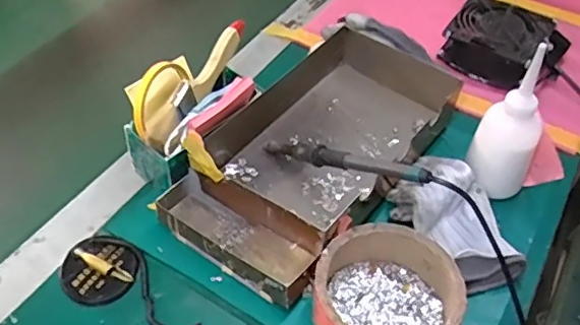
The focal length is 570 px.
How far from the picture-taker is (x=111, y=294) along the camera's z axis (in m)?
0.52

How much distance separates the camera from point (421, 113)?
0.66 metres

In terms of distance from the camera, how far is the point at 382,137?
65.1 cm

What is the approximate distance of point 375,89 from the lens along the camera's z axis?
0.70 metres

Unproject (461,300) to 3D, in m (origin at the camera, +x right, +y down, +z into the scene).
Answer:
(0.142, 0.114, 0.469)

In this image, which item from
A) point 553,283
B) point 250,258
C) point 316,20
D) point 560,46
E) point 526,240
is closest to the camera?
point 250,258

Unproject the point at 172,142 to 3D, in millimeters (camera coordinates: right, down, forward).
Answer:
(-112, -19, 542)

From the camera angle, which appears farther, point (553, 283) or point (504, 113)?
point (553, 283)

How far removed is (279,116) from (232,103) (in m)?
0.10

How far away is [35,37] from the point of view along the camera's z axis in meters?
0.77

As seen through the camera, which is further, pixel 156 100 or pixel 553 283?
pixel 553 283

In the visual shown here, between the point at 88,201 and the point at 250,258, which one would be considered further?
the point at 88,201

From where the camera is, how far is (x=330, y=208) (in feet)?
1.90

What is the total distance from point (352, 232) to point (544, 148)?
0.23 m

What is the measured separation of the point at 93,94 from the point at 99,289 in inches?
10.30

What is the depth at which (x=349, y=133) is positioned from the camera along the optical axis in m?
0.66

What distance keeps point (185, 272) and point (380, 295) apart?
182mm

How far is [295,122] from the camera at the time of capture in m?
0.66

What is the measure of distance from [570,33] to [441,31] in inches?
9.79

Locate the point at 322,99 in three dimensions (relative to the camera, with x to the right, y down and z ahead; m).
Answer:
(0.039, -0.077, 0.689)

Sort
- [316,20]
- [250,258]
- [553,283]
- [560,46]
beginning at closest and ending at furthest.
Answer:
[250,258] → [560,46] → [316,20] → [553,283]

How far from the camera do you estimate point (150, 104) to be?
1.920ft

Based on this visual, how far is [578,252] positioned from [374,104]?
2.647 ft
